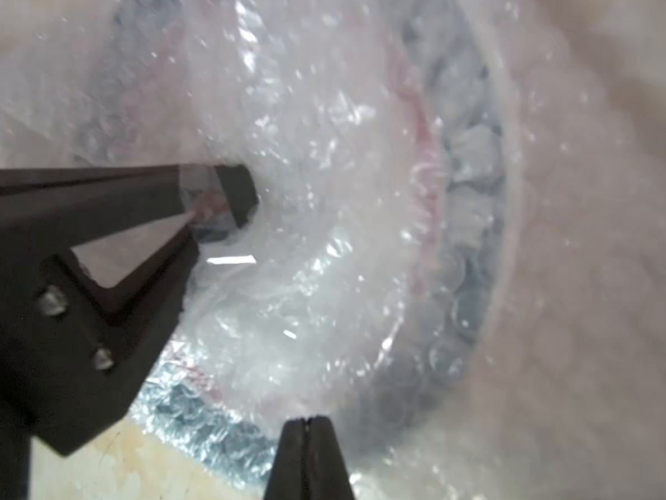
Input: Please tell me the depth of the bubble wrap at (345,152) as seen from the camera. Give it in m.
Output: 0.108 m
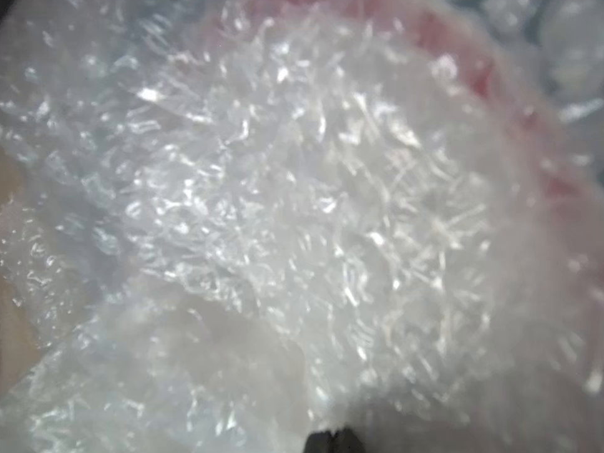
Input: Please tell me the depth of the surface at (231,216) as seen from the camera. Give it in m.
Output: 0.100 m
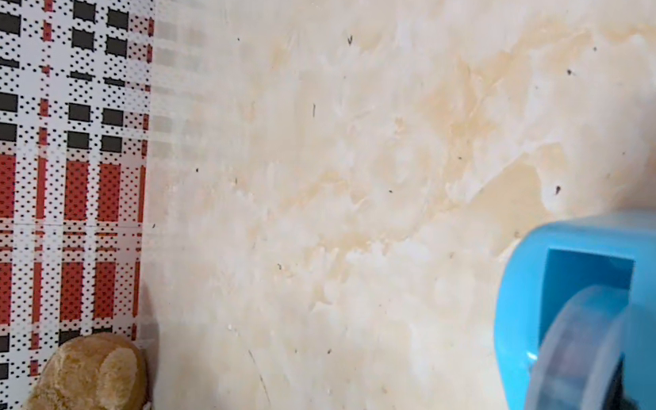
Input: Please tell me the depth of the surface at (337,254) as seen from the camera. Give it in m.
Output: 0.285 m
